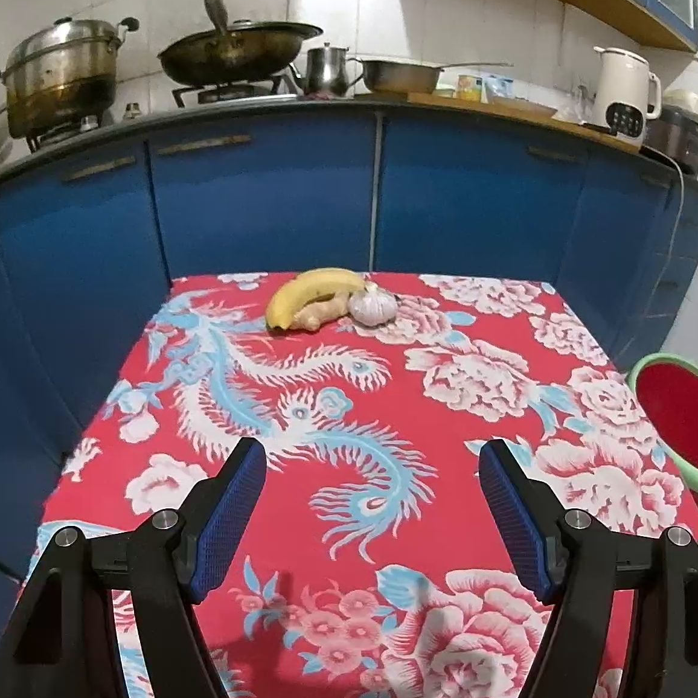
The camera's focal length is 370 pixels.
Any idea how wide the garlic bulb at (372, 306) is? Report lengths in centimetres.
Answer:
~5.3 cm
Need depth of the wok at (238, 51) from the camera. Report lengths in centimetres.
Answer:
~49.2 cm
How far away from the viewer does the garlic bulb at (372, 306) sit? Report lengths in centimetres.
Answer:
~40.7 cm
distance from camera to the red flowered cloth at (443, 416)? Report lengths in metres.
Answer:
~0.320 m
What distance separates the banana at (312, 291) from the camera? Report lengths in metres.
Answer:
~0.441 m
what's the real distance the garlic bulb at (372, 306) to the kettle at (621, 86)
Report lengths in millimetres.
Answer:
~962 mm
